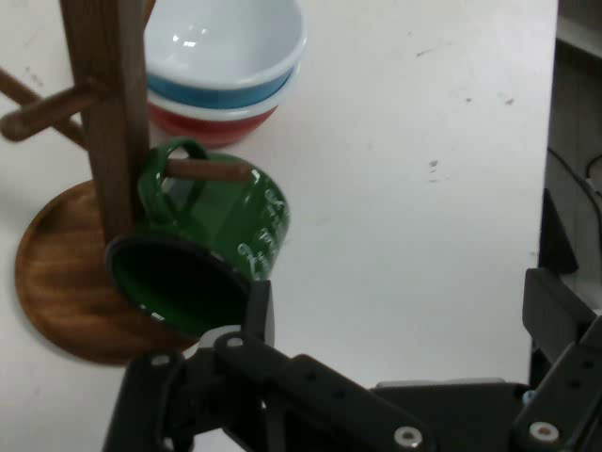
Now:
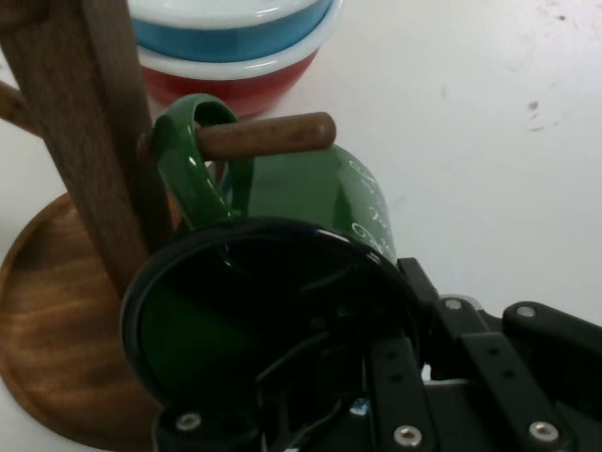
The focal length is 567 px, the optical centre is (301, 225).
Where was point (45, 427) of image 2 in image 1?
[47, 340]
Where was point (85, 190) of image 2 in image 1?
[106, 184]
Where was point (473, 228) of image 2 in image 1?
[371, 248]
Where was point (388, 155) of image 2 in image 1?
[319, 187]
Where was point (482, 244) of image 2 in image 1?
[374, 260]
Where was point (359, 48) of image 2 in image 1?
[312, 103]
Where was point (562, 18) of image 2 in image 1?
[469, 100]
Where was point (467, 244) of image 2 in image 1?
[364, 258]
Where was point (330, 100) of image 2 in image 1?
[284, 139]
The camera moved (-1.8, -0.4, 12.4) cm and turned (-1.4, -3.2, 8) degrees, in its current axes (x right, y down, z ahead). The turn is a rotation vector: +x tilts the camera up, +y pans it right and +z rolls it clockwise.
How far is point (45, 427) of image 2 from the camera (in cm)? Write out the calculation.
In image 1: (47, 340)
Lens distortion: small
Without the rotation = (47, 340) rotated by (1.4, 3.2, -8) degrees = (102, 354)
Parallax in y = 354 - 427 = -73 px
Pixels from centre = 354 - 225 = 129 px
Depth = (focal length * move down - pixels from centre * move ahead) / parallax = (567 * (-0.4) - 129 * 12.4) / (-73) = (-226.8 - 1599.6) / (-73) = -1826.4 / (-73) = 25.0 cm
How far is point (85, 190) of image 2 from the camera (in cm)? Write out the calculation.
In image 1: (106, 184)
Lens distortion: small
Without the rotation = (106, 184) rotated by (1.4, 3.2, -8) degrees = (136, 196)
Parallax in x = 136 - 85 = 51 px
Pixels from centre = 136 - 301 = -165 px
Depth = (focal length * move right - pixels from centre * move ahead) / parallax = (567 * (-1.8) - (-165) * 12.4) / 51 = (-1020.6 - (-2046)) / 51 = 1025.4 / 51 = 20.1 cm
